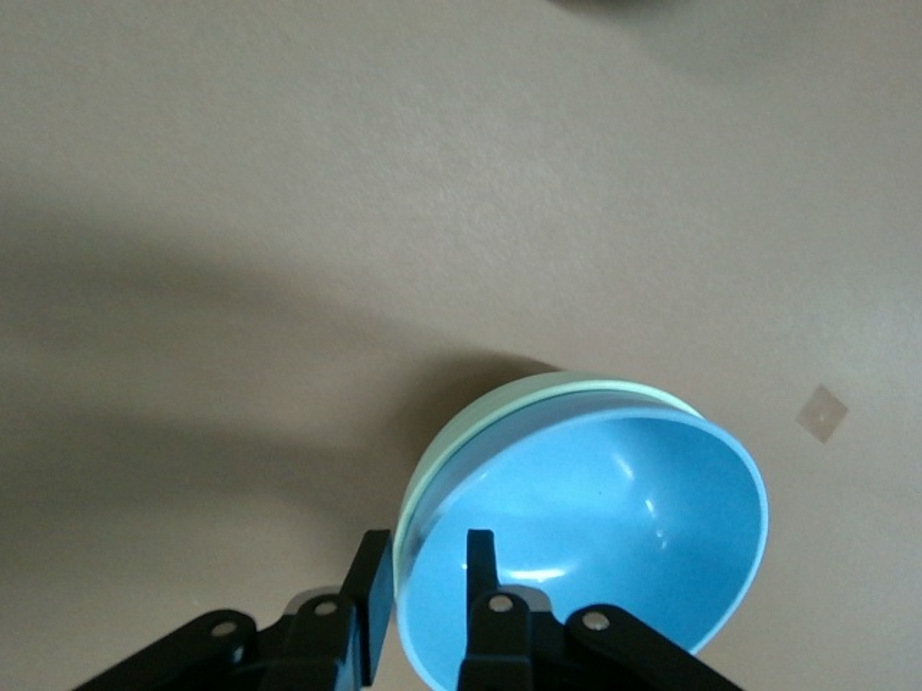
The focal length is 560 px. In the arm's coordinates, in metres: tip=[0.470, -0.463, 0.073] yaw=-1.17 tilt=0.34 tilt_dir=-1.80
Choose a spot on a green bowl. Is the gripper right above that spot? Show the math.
Green bowl: at (432, 488)
Spot straight below the gripper: (391, 450)
Offset right in the picture ≈ 0.004 m
Offset up in the picture ≈ 0.016 m, after correcting for the viewing angle (in raw pixels, the point is below the landing spot)
Picture right, in the arm's axes = (cos(yaw), sin(yaw)) = (cos(-1.17), sin(-1.17)) = (0.390, -0.921)
Picture up, in the arm's axes = (-sin(yaw), cos(yaw)) = (0.921, 0.390)
Move = offset right * picture right + offset up * picture up = 0.004 * (0.390, -0.921) + 0.016 * (0.921, 0.390) = (0.016, 0.003) m
Goal = tip + move = (0.470, -0.463) + (0.016, 0.003) = (0.486, -0.460) m
Distance to move = sqrt(0.016^2 + 0.003^2) = 0.016 m
Lined up (within 0.02 m)? 0.016 < 0.02, so yes
